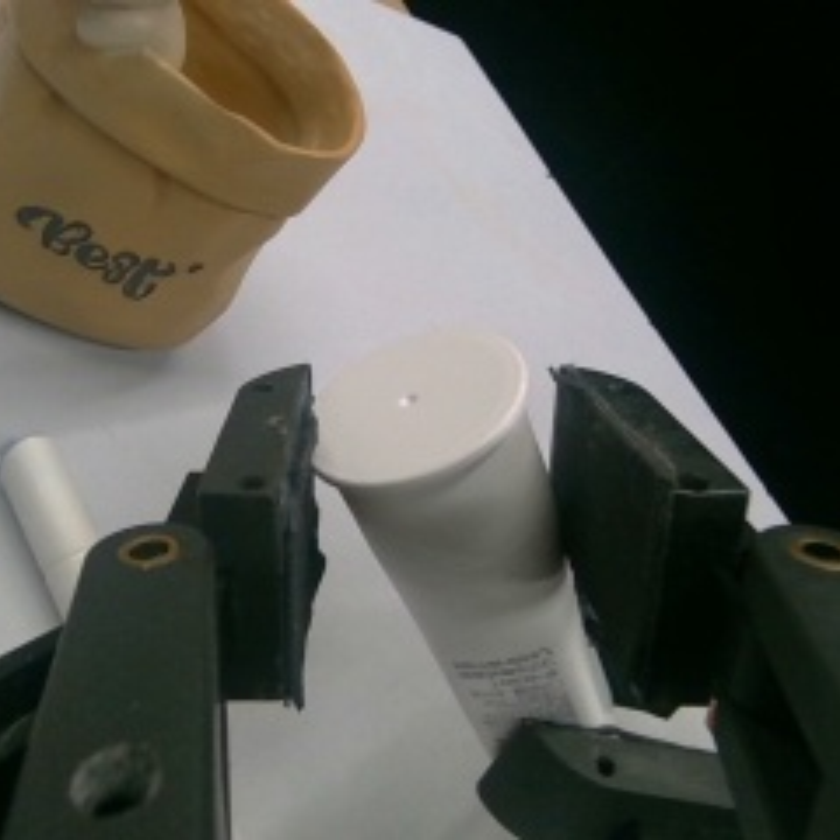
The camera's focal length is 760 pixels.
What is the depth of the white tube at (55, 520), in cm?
14.2
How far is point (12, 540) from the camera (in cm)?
15.6
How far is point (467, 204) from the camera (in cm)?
39.9
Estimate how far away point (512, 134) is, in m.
0.515
